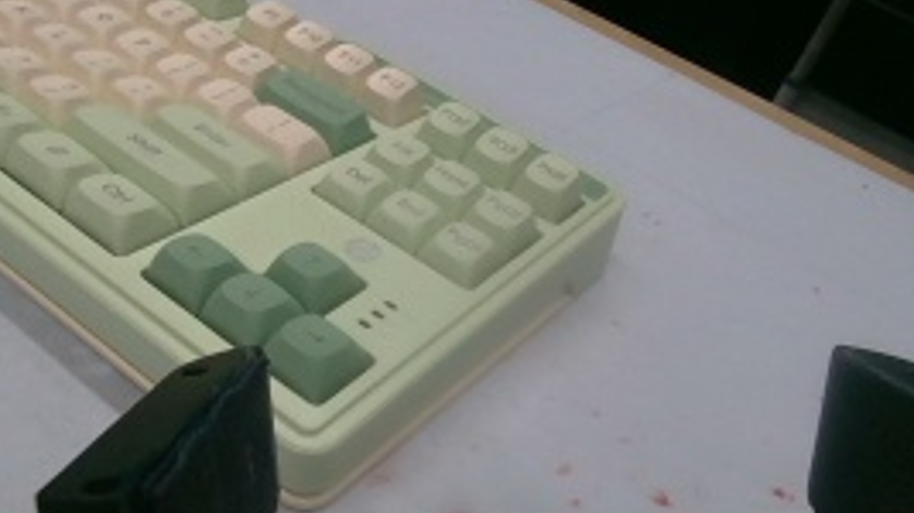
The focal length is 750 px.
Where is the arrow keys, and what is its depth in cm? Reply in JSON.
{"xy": [258, 302], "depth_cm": 16.8}
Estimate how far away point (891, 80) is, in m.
1.47
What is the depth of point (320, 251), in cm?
18.7
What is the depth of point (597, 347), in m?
0.24
